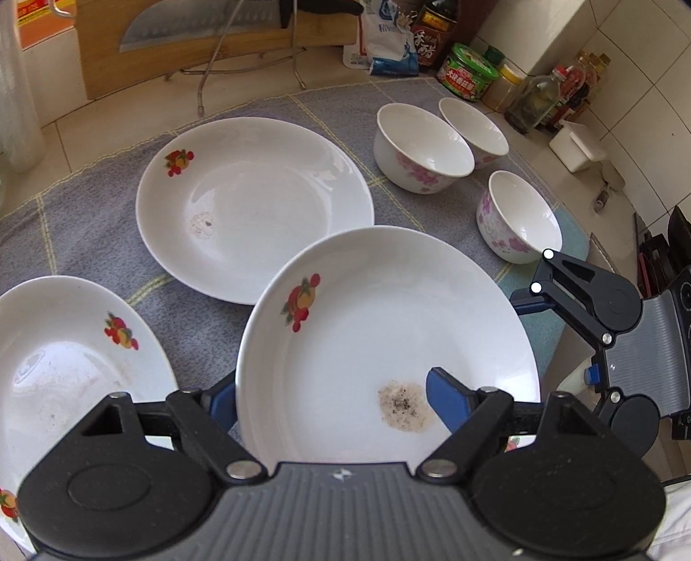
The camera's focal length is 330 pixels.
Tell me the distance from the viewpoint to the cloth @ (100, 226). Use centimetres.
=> From the viewpoint of this photo, the cloth @ (100, 226) is 20.2 cm away.
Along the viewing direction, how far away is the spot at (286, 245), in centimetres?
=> The z-distance from the camera to the spot at (286, 245) is 25.2 cm.
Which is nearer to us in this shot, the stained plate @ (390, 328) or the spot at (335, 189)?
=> Between the spot at (335, 189) and the stained plate @ (390, 328), the nearer to the camera turns out to be the stained plate @ (390, 328).
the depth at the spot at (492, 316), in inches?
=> The spot at (492, 316) is at a depth of 7.5 in.
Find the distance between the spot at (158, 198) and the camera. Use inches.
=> From the lens, the spot at (158, 198) is about 8.4 in away.
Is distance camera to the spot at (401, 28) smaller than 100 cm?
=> Yes.
